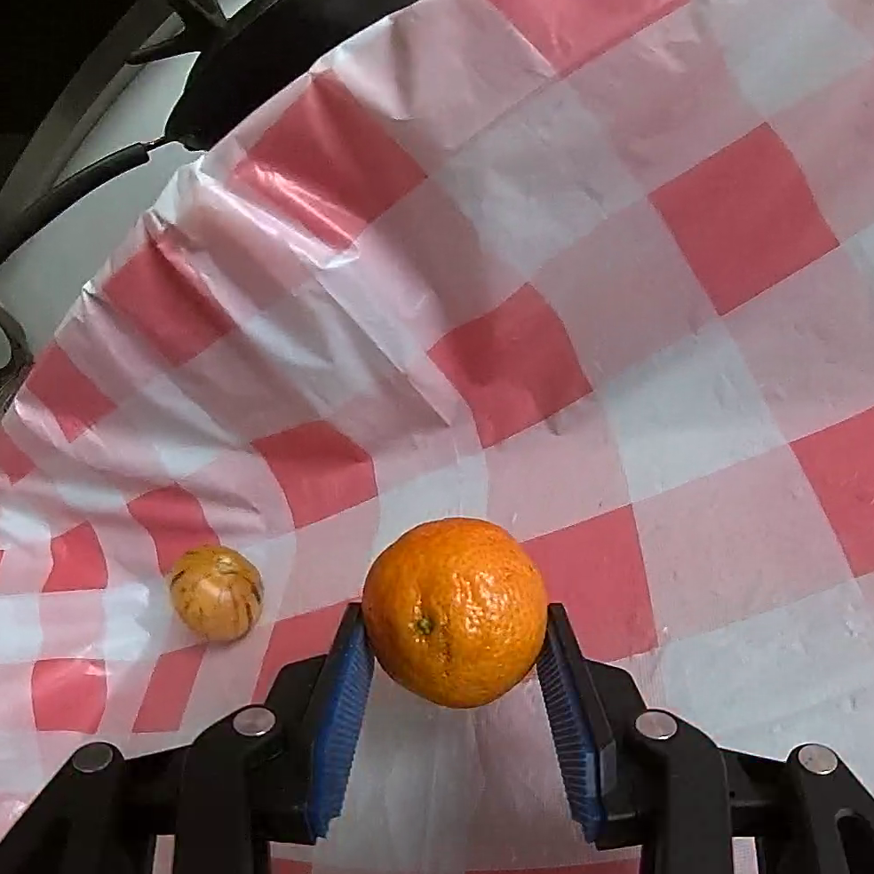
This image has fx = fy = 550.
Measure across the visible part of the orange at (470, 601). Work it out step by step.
Actual size ≈ 3.7 cm
Endpoints: (383, 668), (529, 557)
Size in the image = √((529 − 383)² + (668 − 557)²) = 183 px
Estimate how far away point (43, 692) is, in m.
0.272
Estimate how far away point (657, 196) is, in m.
0.168
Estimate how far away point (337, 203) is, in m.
0.182
